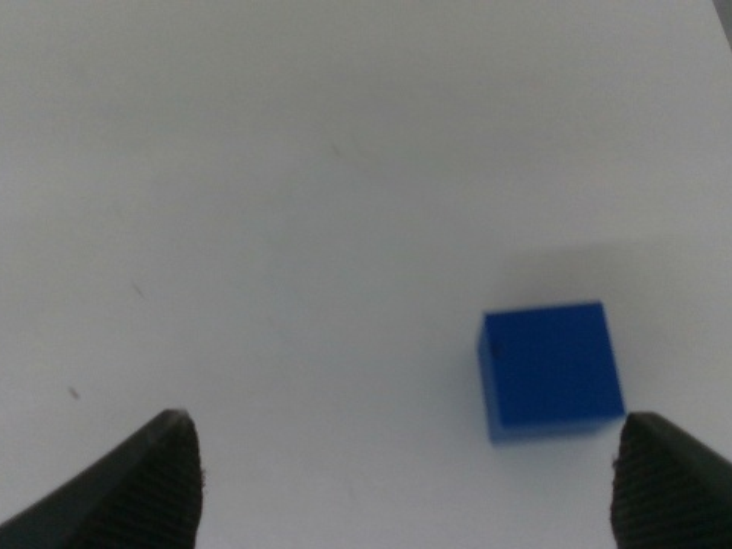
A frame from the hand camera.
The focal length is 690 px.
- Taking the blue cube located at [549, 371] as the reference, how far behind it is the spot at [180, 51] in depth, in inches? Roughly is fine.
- 5 inches
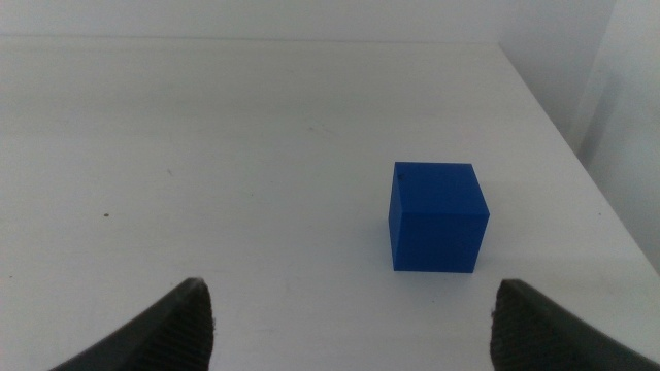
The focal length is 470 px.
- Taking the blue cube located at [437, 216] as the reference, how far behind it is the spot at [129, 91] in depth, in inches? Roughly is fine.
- 8 inches
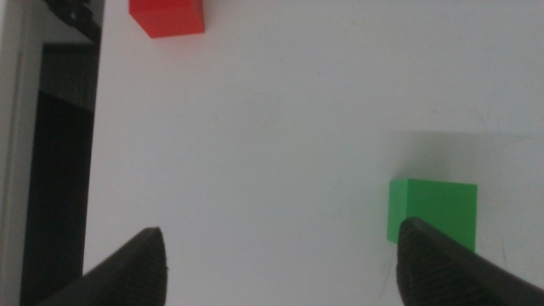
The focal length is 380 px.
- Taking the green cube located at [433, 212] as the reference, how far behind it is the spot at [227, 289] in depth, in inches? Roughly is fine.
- 2 inches
